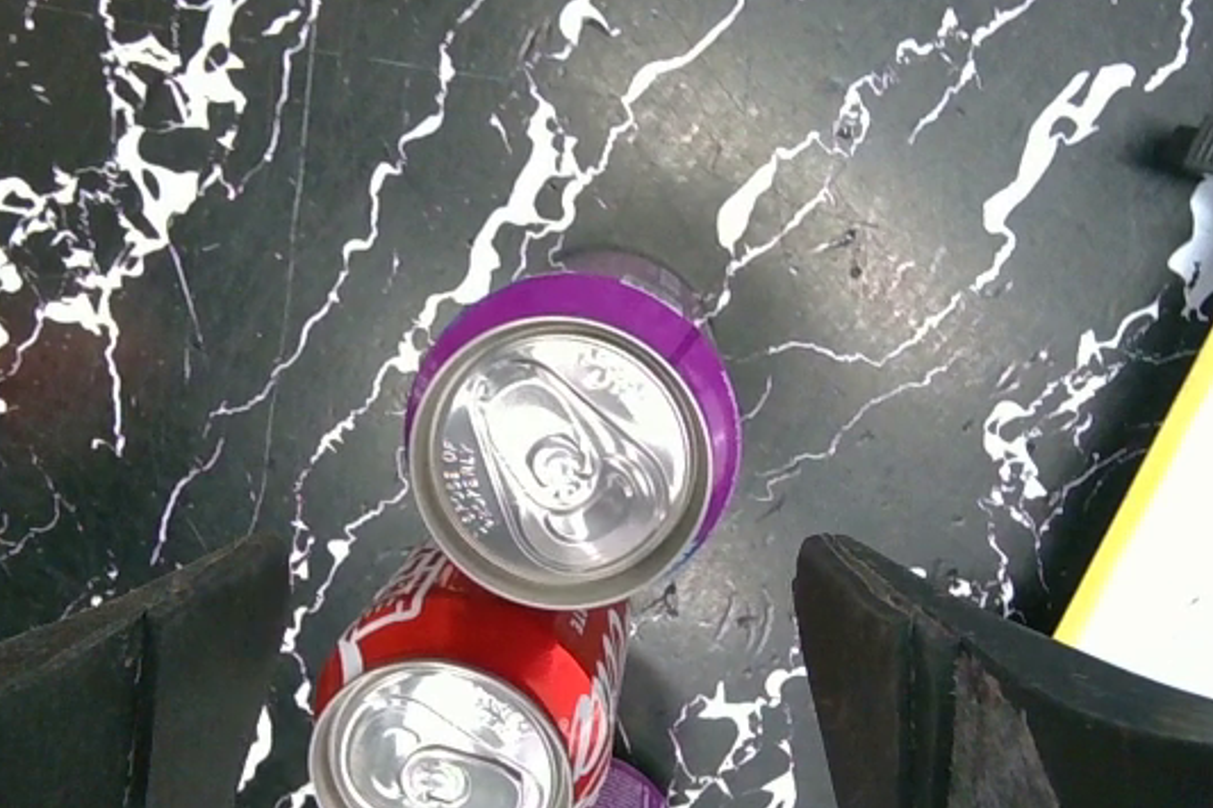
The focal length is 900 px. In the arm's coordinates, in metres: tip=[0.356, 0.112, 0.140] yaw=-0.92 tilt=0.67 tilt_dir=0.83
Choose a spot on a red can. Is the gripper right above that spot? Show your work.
Red can: at (458, 747)
Where the gripper would land: (554, 525)
Gap right in the image ~ -0.020 m
Gap up in the image ~ -0.048 m
Image right, in the arm's axes = (cos(yaw), sin(yaw)) = (cos(-0.92), sin(-0.92)) = (0.606, -0.796)
Image up, in the arm's axes = (-sin(yaw), cos(yaw)) = (0.796, 0.606)
Move = gap right * image right + gap up * image up = -0.020 * (0.606, -0.796) + (-0.048) * (0.796, 0.606) = (-0.050, -0.013) m
Target = tip + move = (0.356, 0.112) + (-0.050, -0.013) = (0.306, 0.099) m
Distance to move = sqrt((-0.050)**2 + (-0.013)**2) = 0.052 m
Lined up (within 0.02 m)? 0.052 >= 0.02, so no
